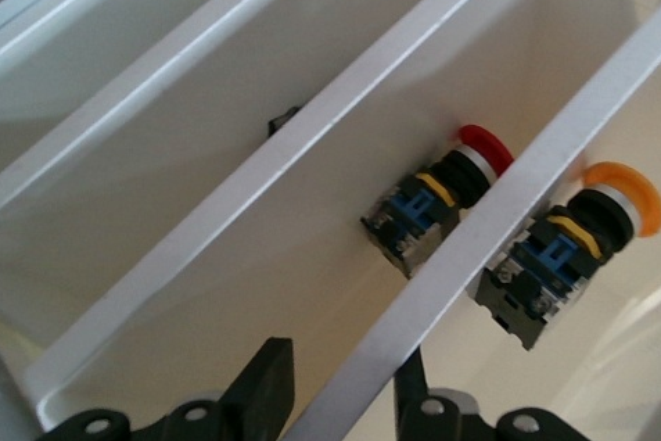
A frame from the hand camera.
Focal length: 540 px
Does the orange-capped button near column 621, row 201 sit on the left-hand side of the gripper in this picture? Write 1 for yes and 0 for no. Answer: 0
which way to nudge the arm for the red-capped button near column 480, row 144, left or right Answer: Right.
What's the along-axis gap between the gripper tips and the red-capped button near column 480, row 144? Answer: 10.3 cm.
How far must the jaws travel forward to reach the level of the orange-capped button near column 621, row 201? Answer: 5.4 cm.
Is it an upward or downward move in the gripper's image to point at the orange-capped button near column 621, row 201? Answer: Up.
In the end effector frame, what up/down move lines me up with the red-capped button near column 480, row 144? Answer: Up: 6.2 cm.
